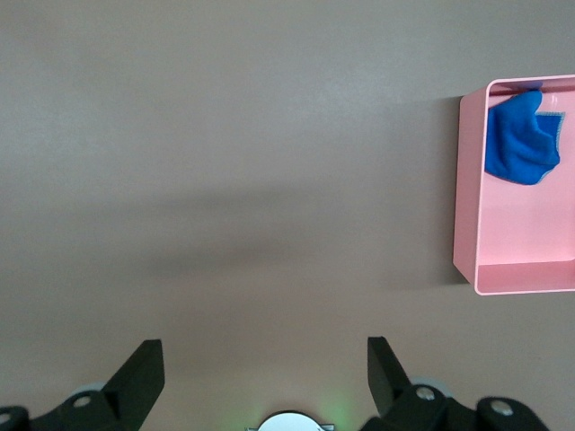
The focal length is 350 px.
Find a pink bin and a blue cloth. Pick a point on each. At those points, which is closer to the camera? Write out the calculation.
Pink bin: at (514, 246), depth: about 62.0 cm
Blue cloth: at (522, 148), depth: about 54.2 cm
Depths: 54.2 < 62.0
Closer to the camera: blue cloth
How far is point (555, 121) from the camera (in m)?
0.561
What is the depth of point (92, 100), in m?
0.587
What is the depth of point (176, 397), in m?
0.714
